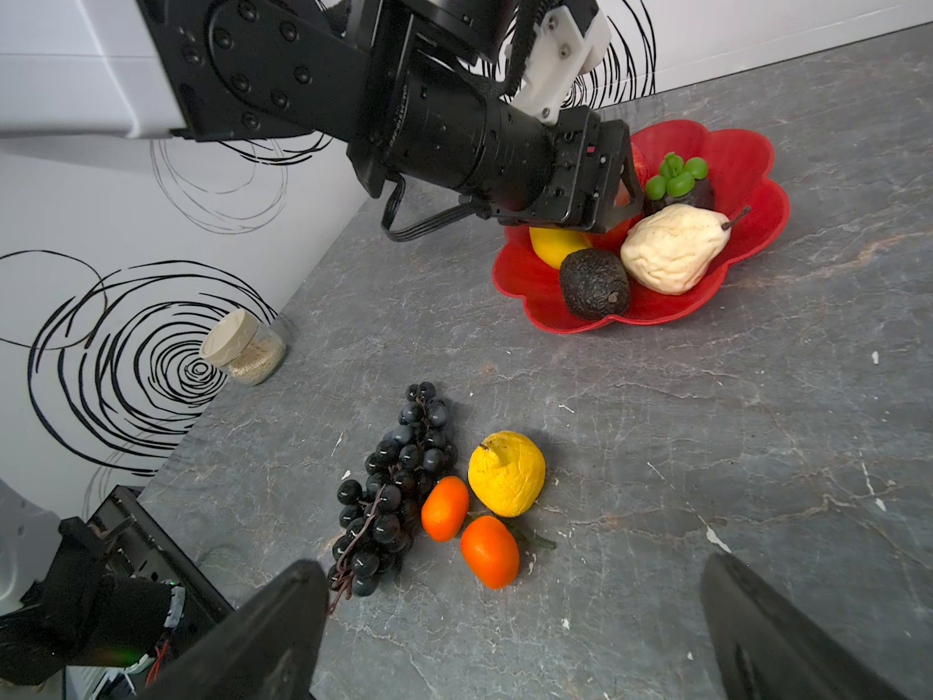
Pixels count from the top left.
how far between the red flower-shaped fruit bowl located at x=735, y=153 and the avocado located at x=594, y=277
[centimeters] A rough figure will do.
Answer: 18
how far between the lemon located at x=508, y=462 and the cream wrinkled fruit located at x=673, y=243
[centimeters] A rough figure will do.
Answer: 19
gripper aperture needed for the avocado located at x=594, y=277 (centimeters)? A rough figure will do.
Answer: 5
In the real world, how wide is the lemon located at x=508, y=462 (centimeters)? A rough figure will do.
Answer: 5
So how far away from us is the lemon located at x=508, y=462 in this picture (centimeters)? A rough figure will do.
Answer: 27
